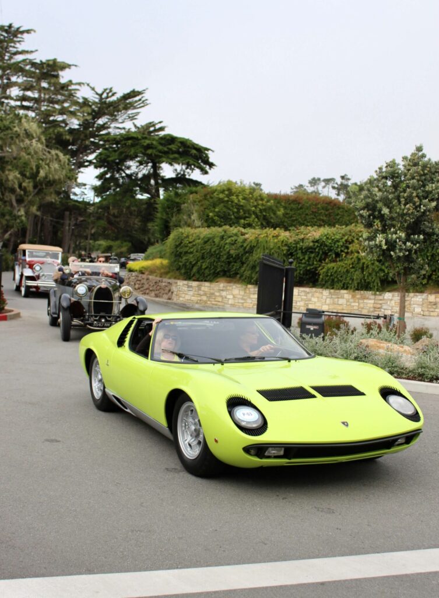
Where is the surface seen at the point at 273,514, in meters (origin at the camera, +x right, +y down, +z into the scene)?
(0.37, 1.47, 4.50)

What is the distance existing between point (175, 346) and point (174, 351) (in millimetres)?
78

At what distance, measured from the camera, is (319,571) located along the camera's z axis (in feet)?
11.8

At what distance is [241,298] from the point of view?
87.8ft

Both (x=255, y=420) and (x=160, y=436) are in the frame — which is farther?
(x=160, y=436)

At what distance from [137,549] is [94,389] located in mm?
4241

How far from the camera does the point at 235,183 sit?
37375 mm

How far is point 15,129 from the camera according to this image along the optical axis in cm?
3984

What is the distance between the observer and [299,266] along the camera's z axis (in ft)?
81.2

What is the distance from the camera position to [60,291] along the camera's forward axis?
17.0 meters

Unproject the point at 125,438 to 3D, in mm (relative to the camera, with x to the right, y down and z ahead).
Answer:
(-941, 1395, 6602)

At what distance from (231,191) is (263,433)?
3229 centimetres

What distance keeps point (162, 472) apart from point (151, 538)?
1419 millimetres

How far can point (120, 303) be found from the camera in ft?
54.2

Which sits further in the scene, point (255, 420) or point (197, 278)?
point (197, 278)

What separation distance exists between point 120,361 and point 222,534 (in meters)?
3.14

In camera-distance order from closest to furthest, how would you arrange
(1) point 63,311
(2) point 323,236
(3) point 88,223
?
1. (1) point 63,311
2. (2) point 323,236
3. (3) point 88,223

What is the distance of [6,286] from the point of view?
1401 inches

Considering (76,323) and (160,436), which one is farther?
(76,323)

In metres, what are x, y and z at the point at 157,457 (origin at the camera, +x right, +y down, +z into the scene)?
(-0.56, 1.42, 5.92)

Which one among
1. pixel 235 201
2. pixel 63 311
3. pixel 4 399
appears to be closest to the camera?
pixel 4 399

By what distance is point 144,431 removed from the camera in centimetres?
691

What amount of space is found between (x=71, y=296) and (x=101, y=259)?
572 centimetres
